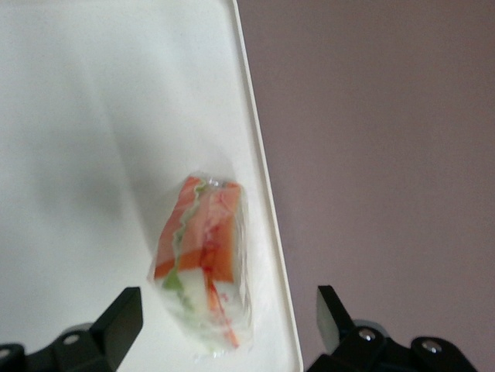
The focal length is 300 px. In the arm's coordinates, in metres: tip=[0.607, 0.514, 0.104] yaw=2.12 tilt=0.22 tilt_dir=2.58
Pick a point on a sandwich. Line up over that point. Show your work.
Sandwich: at (203, 259)
Where the gripper would land: (230, 285)
Gap right in the picture ≈ -0.014 m
Gap up in the picture ≈ 0.014 m
Picture right, in the arm's axes = (cos(yaw), sin(yaw)) = (cos(2.12), sin(2.12)) = (-0.522, 0.853)
Picture up, in the arm's axes = (-sin(yaw), cos(yaw)) = (-0.853, -0.522)
Move = gap right × picture right + gap up × picture up = -0.014 × (-0.522, 0.853) + 0.014 × (-0.853, -0.522) = (-0.005, -0.019) m
Target = tip + move = (0.607, 0.514) + (-0.005, -0.019) = (0.602, 0.495) m
Distance to move = √((-0.005)² + (-0.019)²) = 0.01965 m
Already lined up (within 0.02 m)? 0.01965 < 0.02, so yes
